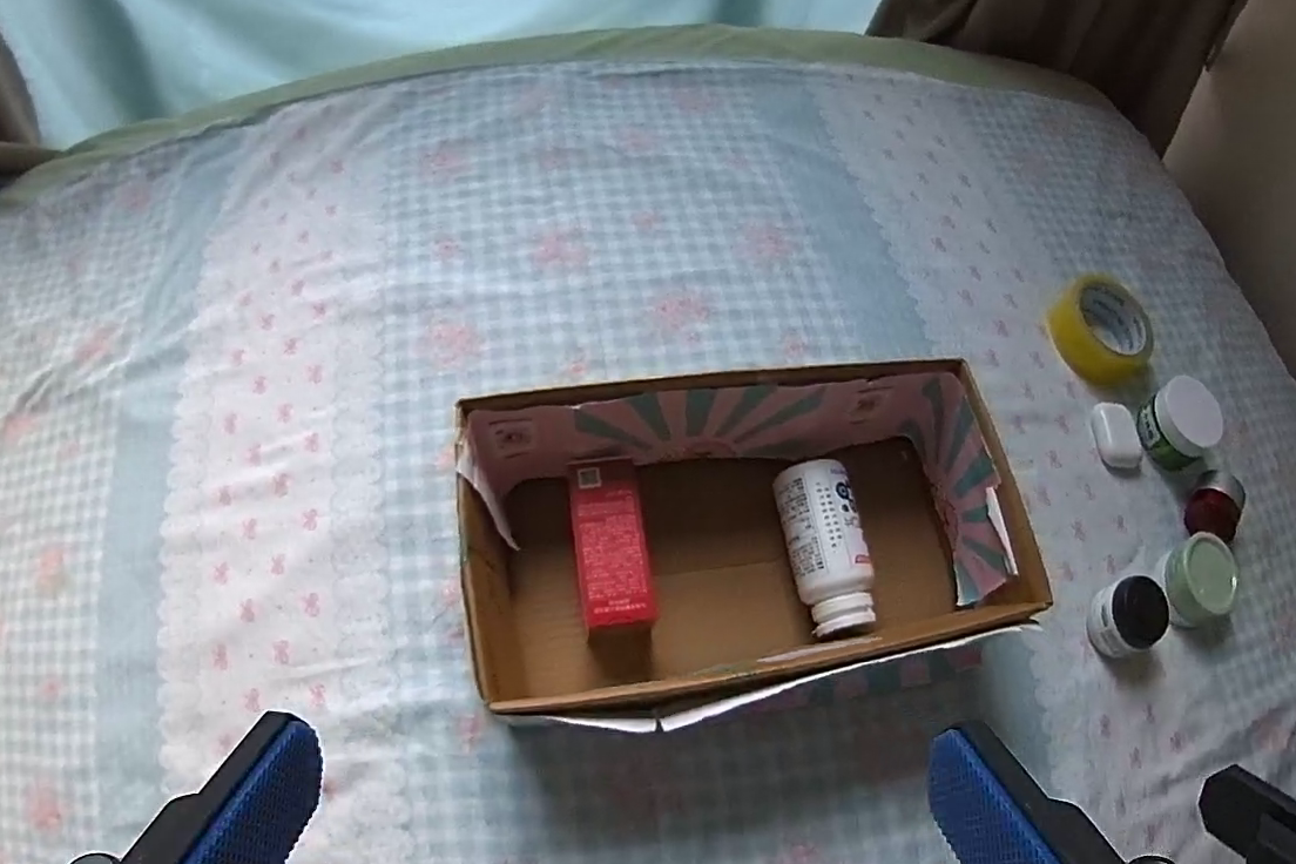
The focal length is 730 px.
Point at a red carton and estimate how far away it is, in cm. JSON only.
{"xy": [603, 490], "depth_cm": 43.6}
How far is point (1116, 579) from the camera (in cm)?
47.1
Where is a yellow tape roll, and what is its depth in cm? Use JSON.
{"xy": [1099, 325], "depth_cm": 55.4}
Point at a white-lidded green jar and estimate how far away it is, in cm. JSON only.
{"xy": [1197, 574], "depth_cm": 43.2}
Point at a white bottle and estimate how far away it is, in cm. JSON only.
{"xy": [832, 568], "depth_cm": 42.2}
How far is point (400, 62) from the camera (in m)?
0.653
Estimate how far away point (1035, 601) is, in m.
0.367
